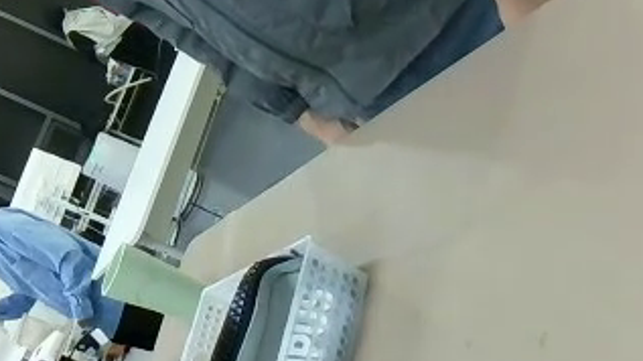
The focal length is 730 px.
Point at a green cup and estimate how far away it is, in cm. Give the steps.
Location: (138, 278)
Endpoints: (143, 306), (165, 263)
Size in the image = sqrt((165 - 143)^2 + (306 - 263)^2) = 48 px
Actual size: about 7.4 cm
Distance = focal length * actual size / size in the image = 730 * 7.4 / 48 = 112.5 cm
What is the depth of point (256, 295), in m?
0.672
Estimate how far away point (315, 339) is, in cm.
65.6
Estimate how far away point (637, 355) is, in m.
0.378
